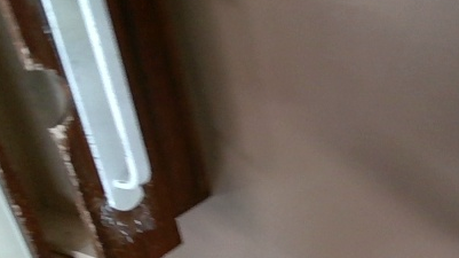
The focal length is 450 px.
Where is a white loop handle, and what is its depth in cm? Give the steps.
Location: (93, 83)
Edges: (64, 70), (119, 51)
Apparent size = √((119 − 64)² + (70 − 51)²) = 58 px
Physical size ≈ 4.3 cm
Distance = focal length × physical size / apparent size = 450 × 4.3 / 58 = 33.4 cm
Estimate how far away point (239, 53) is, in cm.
43.9
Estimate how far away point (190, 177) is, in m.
0.528
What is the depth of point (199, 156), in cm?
53.8
